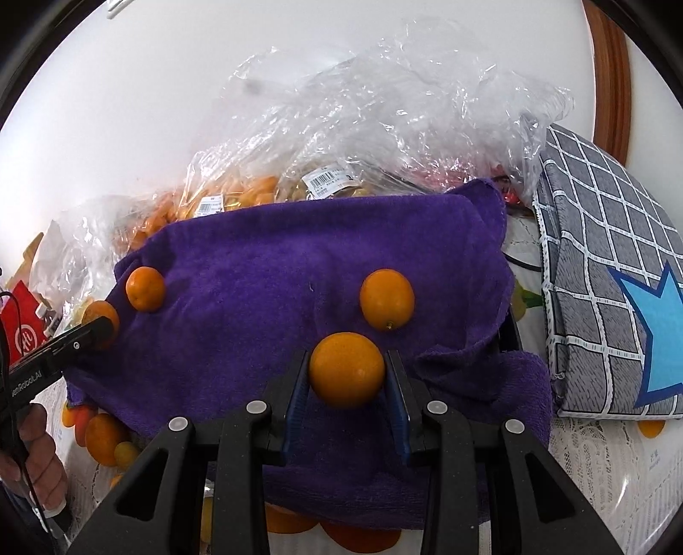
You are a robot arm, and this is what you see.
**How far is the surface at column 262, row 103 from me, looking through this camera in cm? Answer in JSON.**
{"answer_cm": 26.3}

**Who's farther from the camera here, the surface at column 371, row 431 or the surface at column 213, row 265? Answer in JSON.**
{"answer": "surface at column 213, row 265"}

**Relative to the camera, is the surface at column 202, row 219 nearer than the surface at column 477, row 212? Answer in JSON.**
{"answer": false}

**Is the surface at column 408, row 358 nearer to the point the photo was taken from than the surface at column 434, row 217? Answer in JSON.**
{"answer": true}

